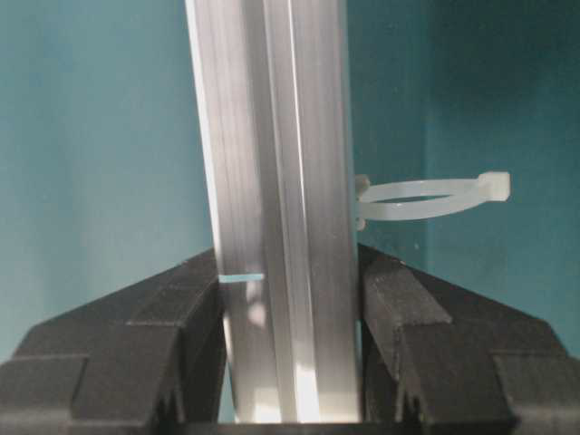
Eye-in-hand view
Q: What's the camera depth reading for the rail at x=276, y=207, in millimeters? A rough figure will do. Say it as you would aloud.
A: one hundred eleven millimetres
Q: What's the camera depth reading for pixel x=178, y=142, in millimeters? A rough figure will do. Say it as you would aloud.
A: two hundred fourteen millimetres
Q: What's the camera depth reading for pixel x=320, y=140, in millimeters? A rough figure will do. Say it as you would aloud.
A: one hundred eight millimetres
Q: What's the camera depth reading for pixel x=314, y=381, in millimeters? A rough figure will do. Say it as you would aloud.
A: one hundred eighteen millimetres
